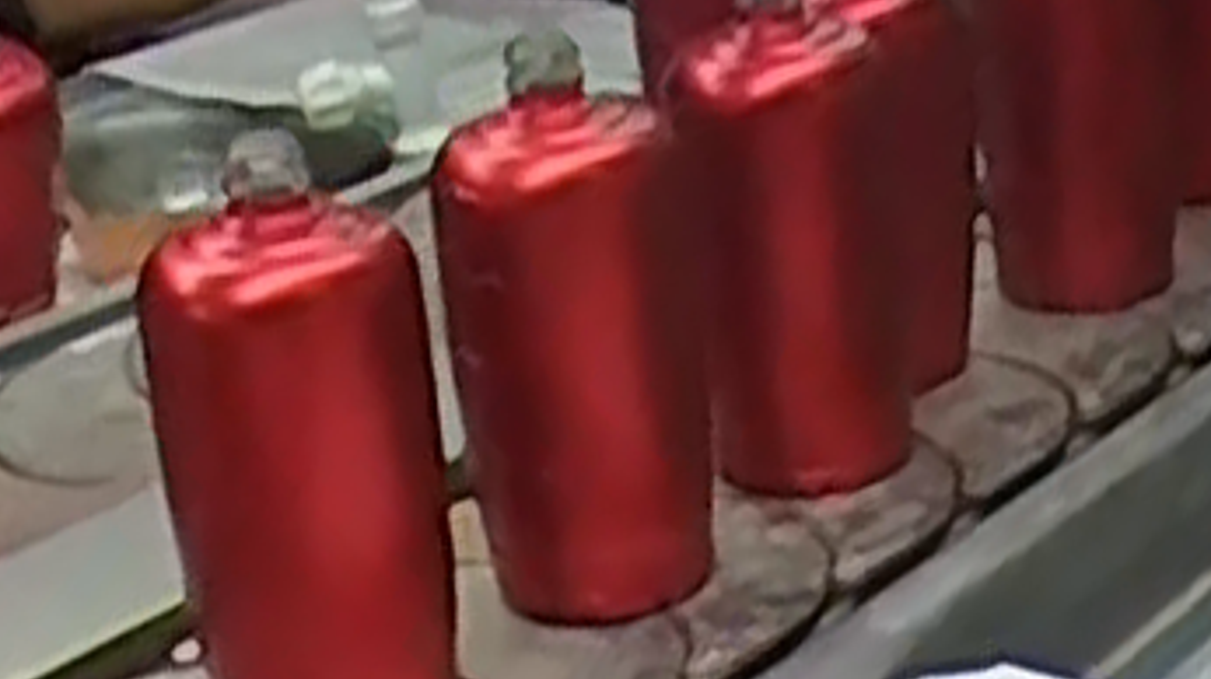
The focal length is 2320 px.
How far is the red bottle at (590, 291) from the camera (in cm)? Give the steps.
Edge pixels: (544, 28), (605, 626)
Actual size ≈ 20.8 cm
Apparent size = √((605 - 544)² + (626 - 28)²) = 601 px
Depth = focal length · actual size / apparent size = 2320 · 20.8 / 601 = 80.3 cm
